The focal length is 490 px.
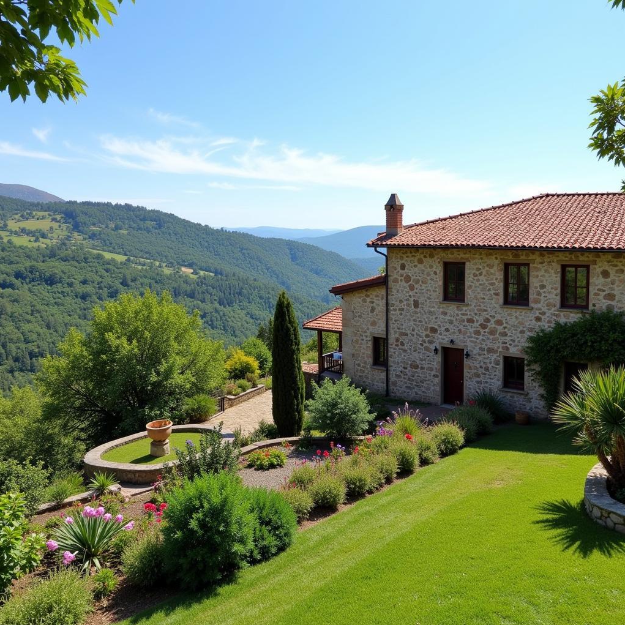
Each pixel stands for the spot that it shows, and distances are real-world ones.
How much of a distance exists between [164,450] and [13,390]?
65.7 ft

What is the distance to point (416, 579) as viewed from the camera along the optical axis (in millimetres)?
6333

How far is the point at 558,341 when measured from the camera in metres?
15.5

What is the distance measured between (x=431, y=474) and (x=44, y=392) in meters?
16.8

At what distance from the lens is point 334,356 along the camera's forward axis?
24.2 meters

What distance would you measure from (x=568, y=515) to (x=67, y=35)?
29.3 feet

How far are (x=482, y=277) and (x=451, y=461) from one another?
24.7 ft

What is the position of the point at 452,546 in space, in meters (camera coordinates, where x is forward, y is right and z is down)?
(7.13, 2.02, 3.37)

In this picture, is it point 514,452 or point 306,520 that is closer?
point 306,520

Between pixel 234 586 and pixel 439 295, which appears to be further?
pixel 439 295

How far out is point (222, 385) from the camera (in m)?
22.7

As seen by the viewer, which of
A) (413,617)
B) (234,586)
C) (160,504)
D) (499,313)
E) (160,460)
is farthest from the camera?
(499,313)

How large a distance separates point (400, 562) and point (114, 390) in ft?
49.1

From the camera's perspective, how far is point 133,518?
934 cm

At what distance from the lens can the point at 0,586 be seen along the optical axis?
6.36m

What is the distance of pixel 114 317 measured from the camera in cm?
2035

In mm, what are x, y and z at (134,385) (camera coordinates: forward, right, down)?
(19831, -7118, 2945)

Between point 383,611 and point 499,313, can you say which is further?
point 499,313

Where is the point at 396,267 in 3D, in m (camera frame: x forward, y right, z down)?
(19.37, 3.31, -1.75)

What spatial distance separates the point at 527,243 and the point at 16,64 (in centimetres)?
1521

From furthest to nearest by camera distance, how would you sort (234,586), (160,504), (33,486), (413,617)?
(33,486) → (160,504) → (234,586) → (413,617)

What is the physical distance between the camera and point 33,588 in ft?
20.8

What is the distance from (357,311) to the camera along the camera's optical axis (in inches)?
819
